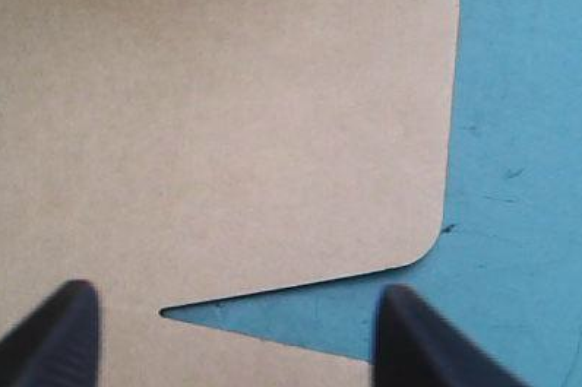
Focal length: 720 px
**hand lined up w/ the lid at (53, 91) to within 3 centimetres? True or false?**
false

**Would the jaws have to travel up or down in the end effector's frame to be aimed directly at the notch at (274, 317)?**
down

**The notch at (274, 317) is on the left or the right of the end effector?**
right

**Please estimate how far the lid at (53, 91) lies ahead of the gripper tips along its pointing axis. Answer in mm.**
approximately 183 millimetres

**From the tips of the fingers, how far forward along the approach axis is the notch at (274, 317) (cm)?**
approximately 11.8 centimetres

